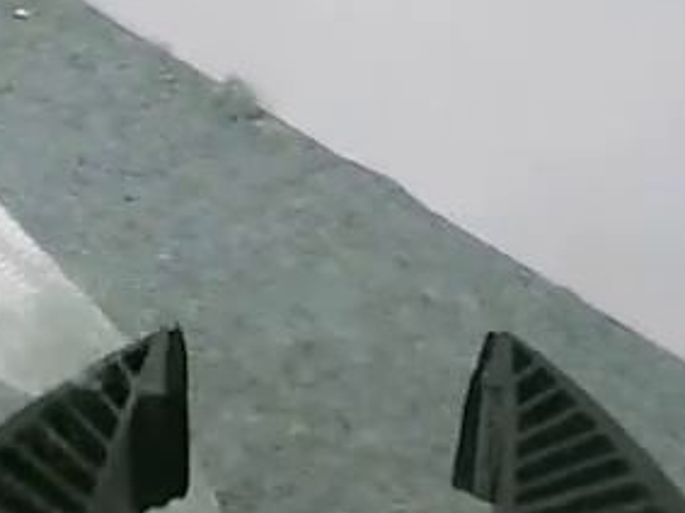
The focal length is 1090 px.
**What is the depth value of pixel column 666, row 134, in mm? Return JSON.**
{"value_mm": 519}

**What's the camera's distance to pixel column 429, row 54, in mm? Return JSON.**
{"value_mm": 573}

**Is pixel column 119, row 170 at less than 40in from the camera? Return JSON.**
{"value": true}

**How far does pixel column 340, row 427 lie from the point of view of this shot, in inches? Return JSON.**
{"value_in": 17.3}

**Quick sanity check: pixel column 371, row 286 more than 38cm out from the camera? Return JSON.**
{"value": true}

